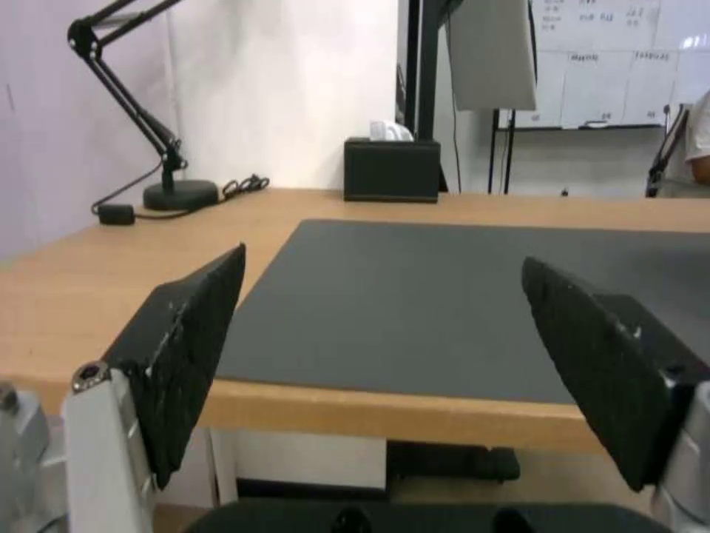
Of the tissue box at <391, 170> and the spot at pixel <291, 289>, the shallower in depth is the spot at pixel <291, 289>.
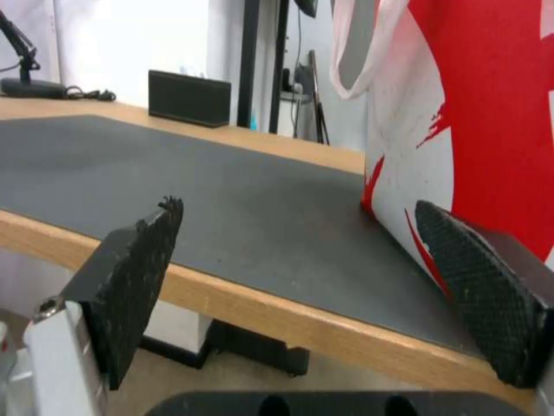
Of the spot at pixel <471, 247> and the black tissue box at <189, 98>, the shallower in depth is the spot at pixel <471, 247>.
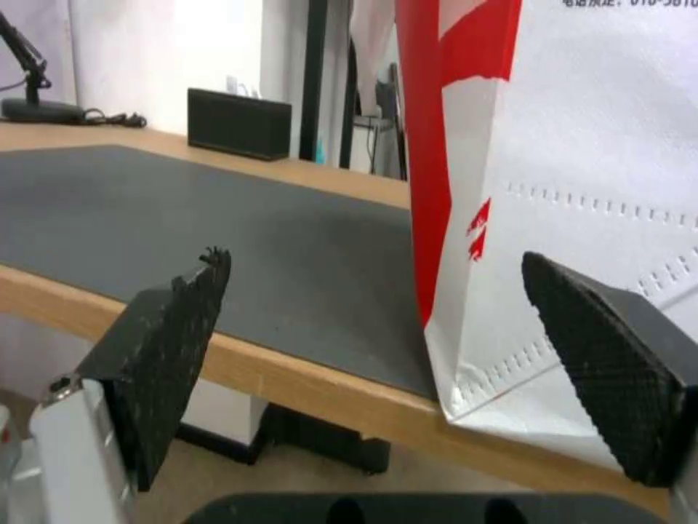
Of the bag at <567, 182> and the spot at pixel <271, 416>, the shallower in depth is the bag at <567, 182>.
